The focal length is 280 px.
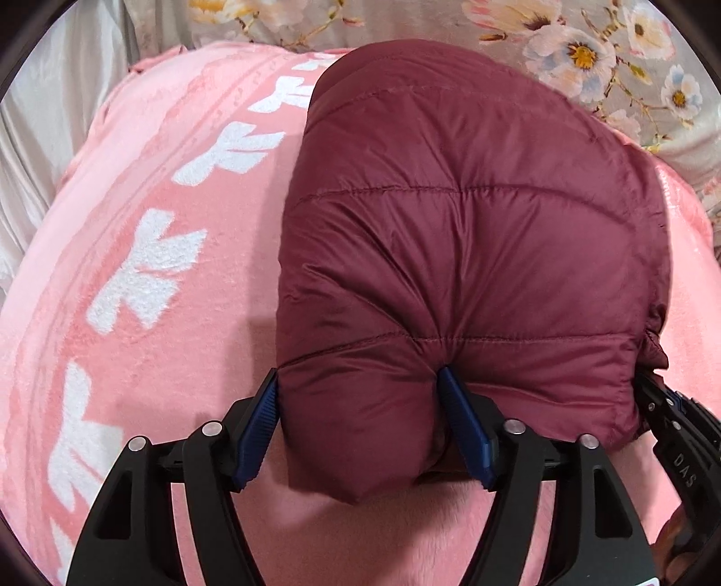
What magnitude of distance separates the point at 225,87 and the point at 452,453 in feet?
1.57

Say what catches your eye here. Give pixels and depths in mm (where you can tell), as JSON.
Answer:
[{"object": "pink blanket", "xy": [149, 270], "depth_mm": 163}, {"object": "flowered sheet", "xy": [586, 49]}, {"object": "maroon quilted jacket", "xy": [450, 235], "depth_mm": 95}]

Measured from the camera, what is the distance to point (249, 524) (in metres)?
0.10

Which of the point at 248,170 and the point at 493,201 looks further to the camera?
the point at 248,170

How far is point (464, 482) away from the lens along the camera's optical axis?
0.11m

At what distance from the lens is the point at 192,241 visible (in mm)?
177

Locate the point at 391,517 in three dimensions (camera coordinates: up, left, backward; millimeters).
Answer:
(-100, -14, -102)

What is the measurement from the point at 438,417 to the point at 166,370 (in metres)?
0.15

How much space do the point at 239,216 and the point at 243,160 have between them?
0.08 metres

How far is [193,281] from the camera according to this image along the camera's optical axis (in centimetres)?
16.2

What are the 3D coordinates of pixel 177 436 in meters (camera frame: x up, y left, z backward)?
(-0.074, 0.101, -0.116)

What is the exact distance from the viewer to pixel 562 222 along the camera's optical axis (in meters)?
0.08

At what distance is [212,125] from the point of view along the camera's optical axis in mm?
262

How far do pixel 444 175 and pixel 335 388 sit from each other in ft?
0.29

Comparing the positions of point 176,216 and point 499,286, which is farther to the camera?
point 176,216

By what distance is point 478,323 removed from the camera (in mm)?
97

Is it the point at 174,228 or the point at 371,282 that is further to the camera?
the point at 174,228

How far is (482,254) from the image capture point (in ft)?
0.31
